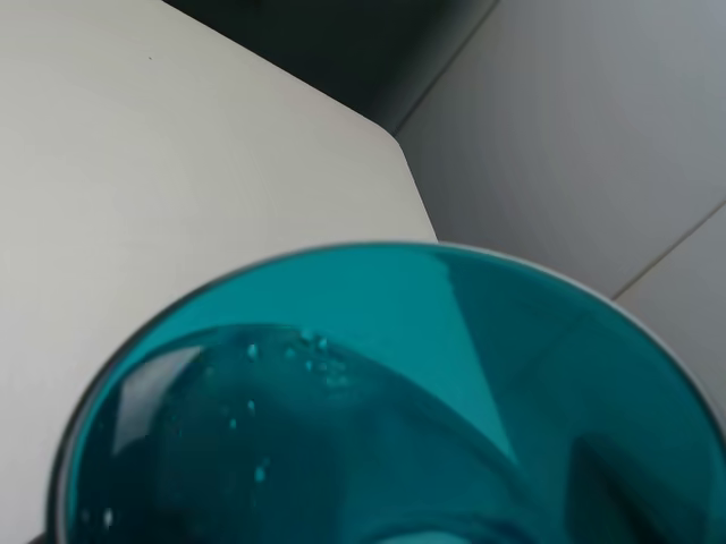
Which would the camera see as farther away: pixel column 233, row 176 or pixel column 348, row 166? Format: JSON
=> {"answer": "pixel column 348, row 166"}
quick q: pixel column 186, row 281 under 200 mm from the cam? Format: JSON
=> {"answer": false}
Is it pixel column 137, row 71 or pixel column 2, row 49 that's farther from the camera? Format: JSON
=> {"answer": "pixel column 137, row 71"}
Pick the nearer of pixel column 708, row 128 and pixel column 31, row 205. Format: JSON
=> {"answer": "pixel column 31, row 205"}
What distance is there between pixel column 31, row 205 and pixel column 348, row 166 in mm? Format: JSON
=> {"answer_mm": 261}
